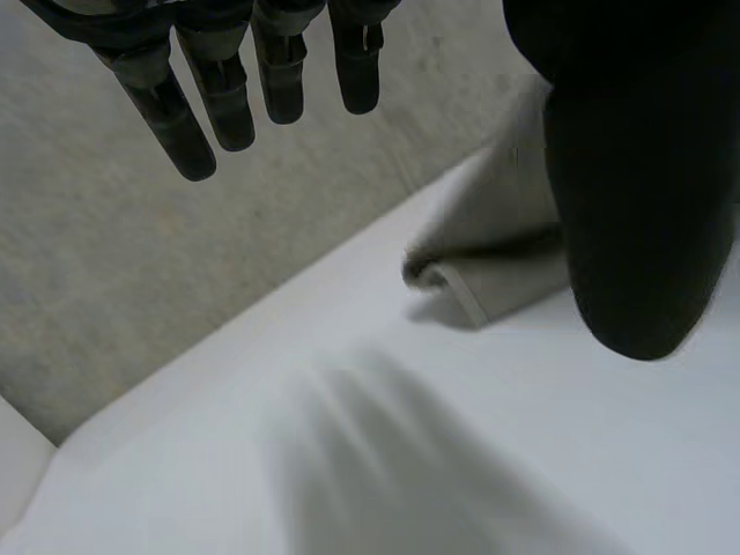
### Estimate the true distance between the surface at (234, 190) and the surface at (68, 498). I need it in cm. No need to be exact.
37 cm

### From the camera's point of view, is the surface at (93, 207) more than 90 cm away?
no

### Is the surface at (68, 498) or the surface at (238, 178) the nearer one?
the surface at (68, 498)

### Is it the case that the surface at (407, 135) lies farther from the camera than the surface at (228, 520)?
yes

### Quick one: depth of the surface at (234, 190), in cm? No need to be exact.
57 cm

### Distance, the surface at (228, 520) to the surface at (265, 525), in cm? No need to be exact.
3 cm

